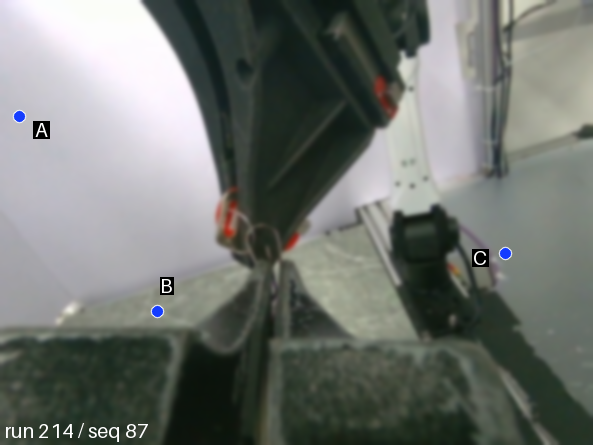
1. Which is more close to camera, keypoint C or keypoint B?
keypoint C
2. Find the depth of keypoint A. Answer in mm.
673 mm
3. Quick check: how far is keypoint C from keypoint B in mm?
641 mm
